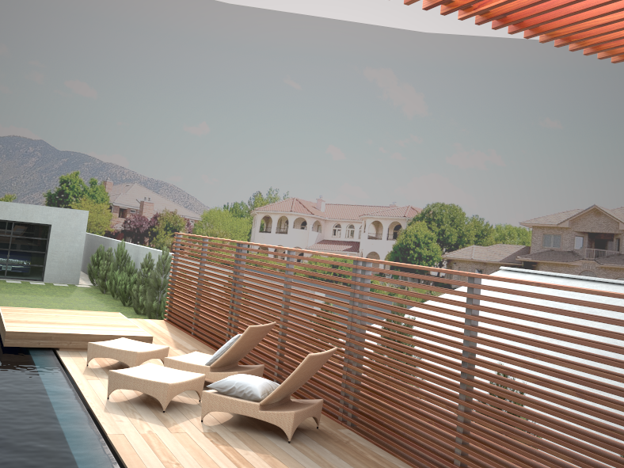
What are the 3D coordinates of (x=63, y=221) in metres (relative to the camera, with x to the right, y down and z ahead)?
(-9.30, -0.48, 26.17)

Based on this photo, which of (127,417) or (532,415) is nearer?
(532,415)

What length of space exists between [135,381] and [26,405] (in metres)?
1.05

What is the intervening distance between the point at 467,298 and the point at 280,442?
2.23 m

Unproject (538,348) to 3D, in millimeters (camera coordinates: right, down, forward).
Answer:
(4044, 2032, 12884)

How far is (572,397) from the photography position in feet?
35.6

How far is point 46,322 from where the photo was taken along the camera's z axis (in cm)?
1057

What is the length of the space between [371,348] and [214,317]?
16.3 feet

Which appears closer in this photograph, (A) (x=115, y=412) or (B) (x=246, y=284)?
(A) (x=115, y=412)

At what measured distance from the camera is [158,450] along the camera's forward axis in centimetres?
604

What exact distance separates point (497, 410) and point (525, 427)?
0.44m

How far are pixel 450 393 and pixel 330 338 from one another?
2.17 m

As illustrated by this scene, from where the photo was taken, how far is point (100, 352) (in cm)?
896

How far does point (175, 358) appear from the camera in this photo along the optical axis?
28.4 feet

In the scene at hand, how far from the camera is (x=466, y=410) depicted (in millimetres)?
5888

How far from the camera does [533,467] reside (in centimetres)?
514

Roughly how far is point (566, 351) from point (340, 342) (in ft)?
10.7

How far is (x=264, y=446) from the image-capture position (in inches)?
256

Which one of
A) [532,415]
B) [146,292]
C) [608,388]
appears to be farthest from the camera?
[146,292]

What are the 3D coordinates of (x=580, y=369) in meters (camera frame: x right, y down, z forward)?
(1.79, 0.89, 4.80)

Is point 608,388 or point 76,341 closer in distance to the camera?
point 608,388

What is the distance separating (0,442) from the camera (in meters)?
5.83

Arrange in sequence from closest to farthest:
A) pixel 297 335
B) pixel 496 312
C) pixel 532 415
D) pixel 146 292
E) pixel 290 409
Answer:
1. pixel 532 415
2. pixel 496 312
3. pixel 290 409
4. pixel 297 335
5. pixel 146 292
